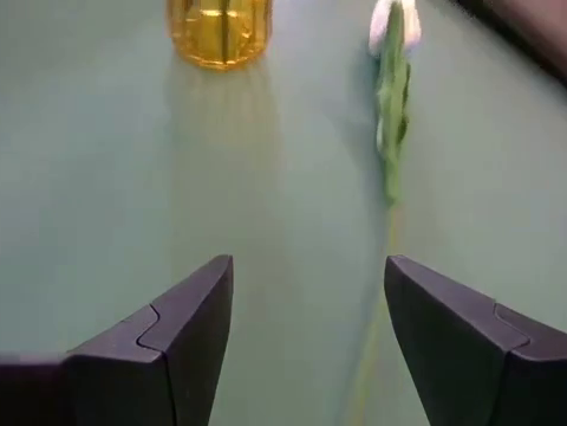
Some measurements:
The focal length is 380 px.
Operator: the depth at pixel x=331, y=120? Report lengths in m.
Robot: 0.247
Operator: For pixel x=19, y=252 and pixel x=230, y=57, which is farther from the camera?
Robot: pixel x=230, y=57
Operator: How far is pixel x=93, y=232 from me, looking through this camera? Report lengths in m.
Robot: 0.200
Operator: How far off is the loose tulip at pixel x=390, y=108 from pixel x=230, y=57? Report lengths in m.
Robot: 0.106
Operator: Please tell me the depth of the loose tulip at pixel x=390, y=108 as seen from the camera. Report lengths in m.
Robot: 0.235
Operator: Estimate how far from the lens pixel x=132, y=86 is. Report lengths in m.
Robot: 0.236
